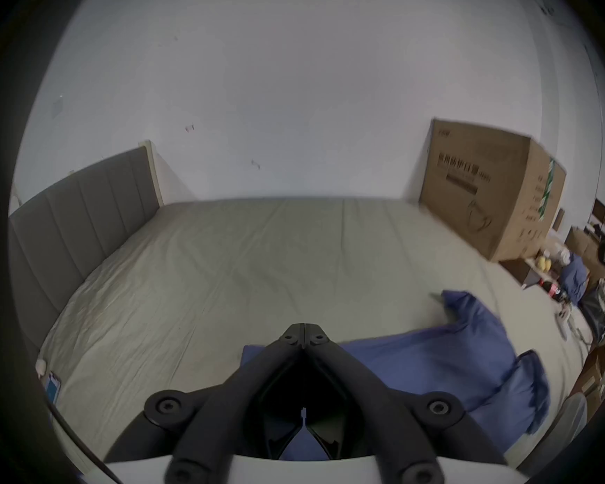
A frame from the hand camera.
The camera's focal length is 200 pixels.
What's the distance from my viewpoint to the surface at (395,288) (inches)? 17.8 in
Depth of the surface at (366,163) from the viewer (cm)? 92.8 cm
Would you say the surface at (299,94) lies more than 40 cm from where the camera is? yes
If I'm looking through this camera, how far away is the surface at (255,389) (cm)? 5.5 cm
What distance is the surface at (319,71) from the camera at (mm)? 678 mm
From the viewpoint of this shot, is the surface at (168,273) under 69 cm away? yes
